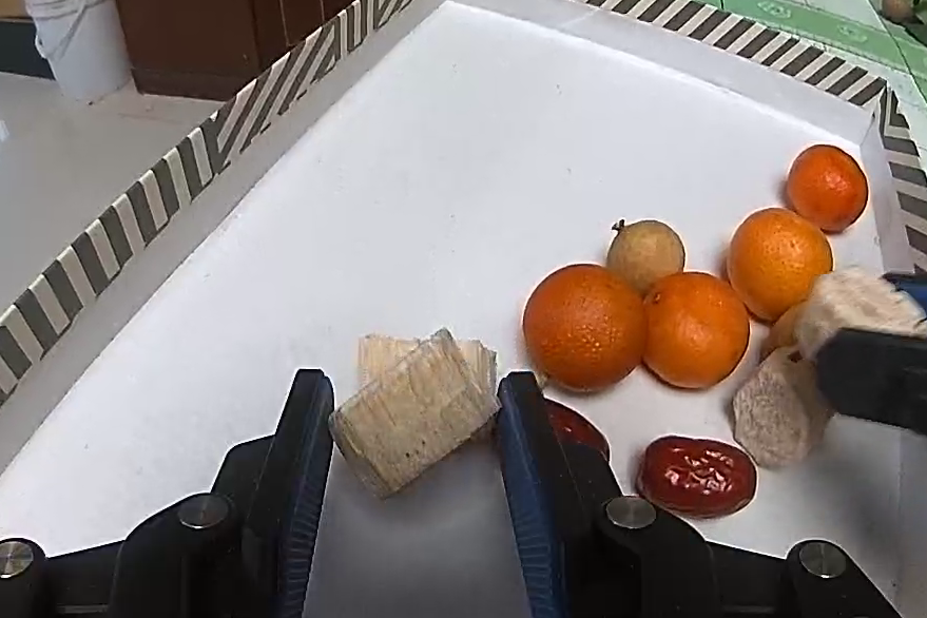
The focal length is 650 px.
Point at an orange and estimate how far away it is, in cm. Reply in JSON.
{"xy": [586, 327], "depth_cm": 14.4}
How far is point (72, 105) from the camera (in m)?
1.656
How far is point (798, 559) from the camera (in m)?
0.064
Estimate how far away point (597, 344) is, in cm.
14.4
